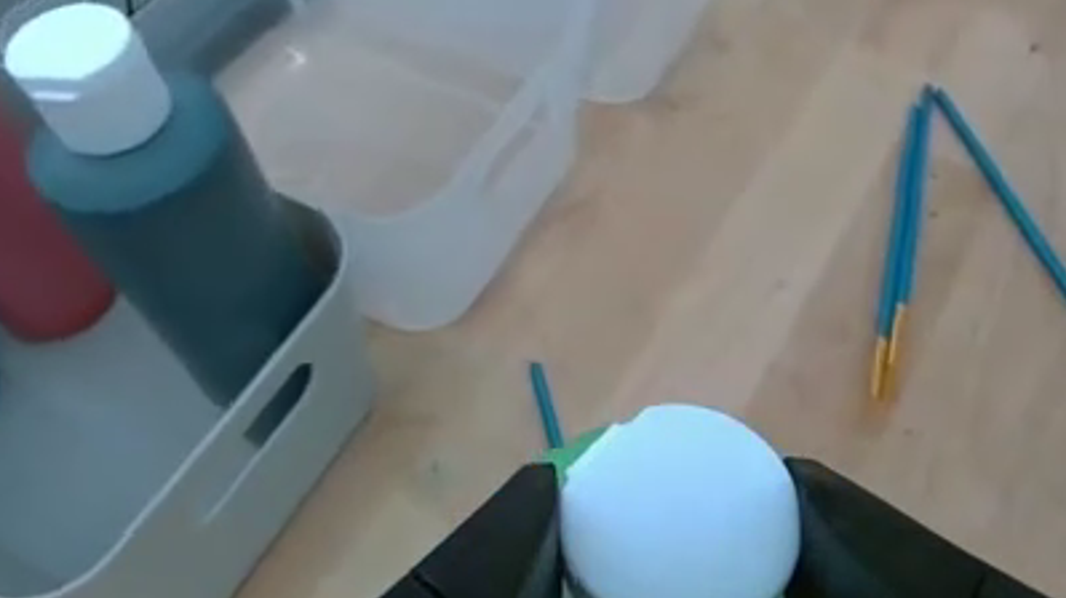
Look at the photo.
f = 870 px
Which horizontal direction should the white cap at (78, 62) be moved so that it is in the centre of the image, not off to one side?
right
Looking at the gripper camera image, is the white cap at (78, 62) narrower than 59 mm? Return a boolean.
True
